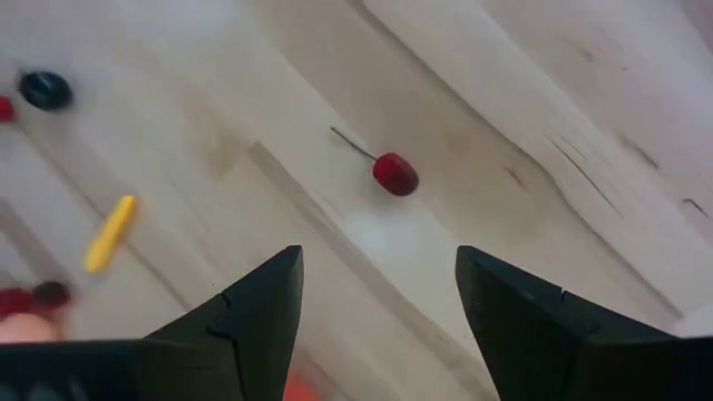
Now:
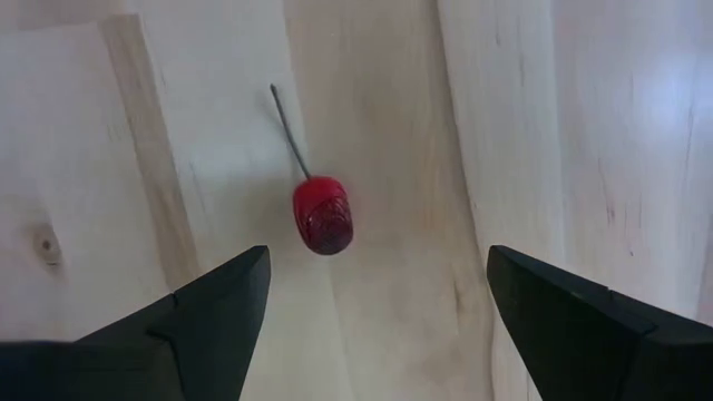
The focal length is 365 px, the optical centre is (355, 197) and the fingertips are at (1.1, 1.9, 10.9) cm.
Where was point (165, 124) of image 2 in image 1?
[295, 179]
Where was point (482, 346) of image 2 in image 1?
[555, 194]
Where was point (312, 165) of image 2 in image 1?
[373, 151]
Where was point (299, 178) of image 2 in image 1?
[372, 163]
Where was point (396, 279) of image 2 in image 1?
[465, 186]
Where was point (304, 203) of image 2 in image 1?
[380, 173]
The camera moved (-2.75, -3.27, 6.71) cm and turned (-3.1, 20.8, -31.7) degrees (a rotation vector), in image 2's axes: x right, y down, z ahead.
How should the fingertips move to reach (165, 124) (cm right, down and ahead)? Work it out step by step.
Same point in image 1: (295, 179)
Lens distortion: small
Corrected for the turn = (295, 179) rotated by (3.1, -20.8, 31.7) degrees = (178, 84)
Shift in y = 84 - 124 = -40 px
Pixels from centre = 84 - 197 = -113 px
Depth = (focal length * move down - pixels from centre * move ahead) / shift = (365 * (-3.27) - (-113) * 6.71) / (-40) = (-1193.55 - (-758.23)) / (-40) = -435.32 / (-40) = 10.9 cm
Right of the camera = (x - centre x) * depth / focal length = (165 - 355) * 10.9 / 365 = -5.7 cm
Down from the camera = (y - centre y) * depth / focal length = (124 - 197) * 10.9 / 365 = -2.2 cm
Offset = (right, down, depth) - fingertips = (-5.7, -2.2, 10.9) - (1.1, 1.9, 10.9) = (-6.8, -4.1, 0.0) cm
Between the fingers? no
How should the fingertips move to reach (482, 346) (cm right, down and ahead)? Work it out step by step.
Same point in image 1: (555, 194)
Lens distortion: small
Corrected for the turn = (555, 194) rotated by (3.1, -20.8, 31.7) degrees = (392, 237)
Shift in y = 237 - 346 = -109 px
Pixels from centre = 237 - 197 = 40 px
Depth = (focal length * move down - pixels from centre * move ahead) / shift = (365 * (-3.27) - 40 * 6.71) / (-109) = (-1193.55 - 268.4) / (-109) = -1461.95 / (-109) = 13.4 cm
Right of the camera = (x - centre x) * depth / focal length = (482 - 355) * 13.4 / 365 = 4.7 cm
Down from the camera = (y - centre y) * depth / focal length = (346 - 197) * 13.4 / 365 = 5.5 cm
Offset = (right, down, depth) - fingertips = (4.7, 5.5, 13.4) - (1.1, 1.9, 10.9) = (3.6, 3.6, 2.5) cm
Between the fingers? no
